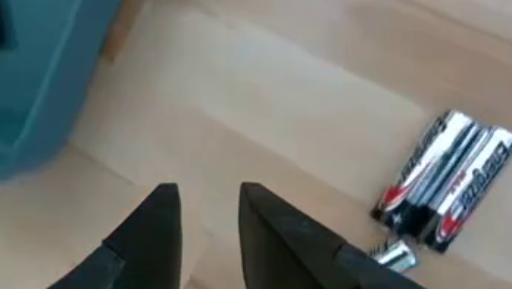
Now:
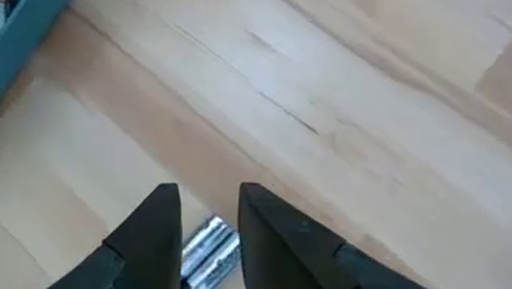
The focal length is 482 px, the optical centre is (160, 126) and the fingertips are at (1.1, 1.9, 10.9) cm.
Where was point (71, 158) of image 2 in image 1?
[224, 91]
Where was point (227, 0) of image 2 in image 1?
out of view
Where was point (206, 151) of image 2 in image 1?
[410, 35]
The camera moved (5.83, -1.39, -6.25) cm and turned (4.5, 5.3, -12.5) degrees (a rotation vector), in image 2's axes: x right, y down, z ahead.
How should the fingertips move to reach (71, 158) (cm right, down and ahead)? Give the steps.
Match in image 1: (224, 91)
Lens distortion: small
With the camera's turn undone = (224, 91) rotated by (-4.5, -5.3, 12.5) degrees = (181, 138)
Parallax in x = 181 - 71 = 110 px
Pixels from centre = 181 - 160 = 21 px
Depth = (focal length · move right - pixels from centre · move ahead) / parallax = (482 · 5.83 - 21 · (-6.25)) / 110 = (2810.06 - (-131.25)) / 110 = 2941.31 / 110 = 26.7 cm
Right of the camera = (x - centre x) · depth / focal length = (71 - 160) · 26.7 / 482 = -4.9 cm
Down from the camera = (y - centre y) · depth / focal length = (158 - 126) · 26.7 / 482 = 1.8 cm
From the fingertips = (right, down, depth) - fingertips = (-4.9, 1.8, 26.7) - (1.1, 1.9, 10.9) = (-6.0, -0.1, 15.8) cm
Between the fingers? no
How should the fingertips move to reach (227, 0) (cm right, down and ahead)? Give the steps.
Match in image 1: out of view, so can't triangulate
Depth by eye ≈ 27.0 cm
Right of the camera = (x - centre x) · depth / focal length = (227 - 160) · 27.0 / 482 = 3.8 cm
Down from the camera = (y - centre y) · depth / focal length = (0 - 126) · 27.0 / 482 = -7.1 cm
From the fingertips = (right, down, depth) - fingertips = (3.8, -7.1, 27.0) - (1.1, 1.9, 10.9) = (2.7, -9.0, 16.1) cm
Between the fingers? no
